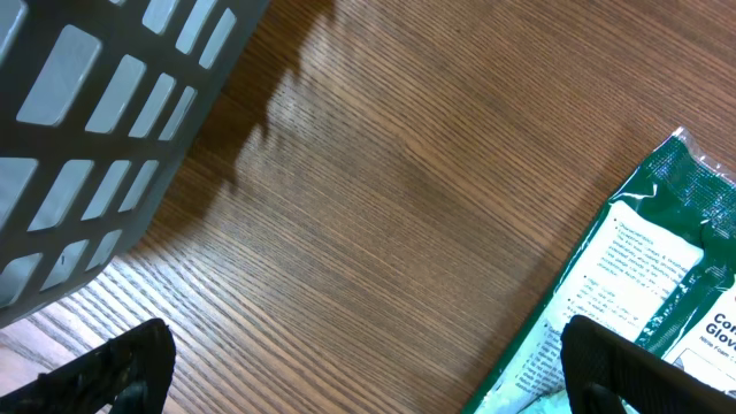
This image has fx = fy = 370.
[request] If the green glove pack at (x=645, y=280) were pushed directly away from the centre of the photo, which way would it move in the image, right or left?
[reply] right
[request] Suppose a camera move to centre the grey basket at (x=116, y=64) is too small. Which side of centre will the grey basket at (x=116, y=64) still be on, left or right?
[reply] left
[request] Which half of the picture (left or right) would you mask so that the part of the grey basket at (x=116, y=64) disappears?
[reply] left
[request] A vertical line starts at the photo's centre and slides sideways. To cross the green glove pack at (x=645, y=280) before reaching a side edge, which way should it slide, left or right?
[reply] right
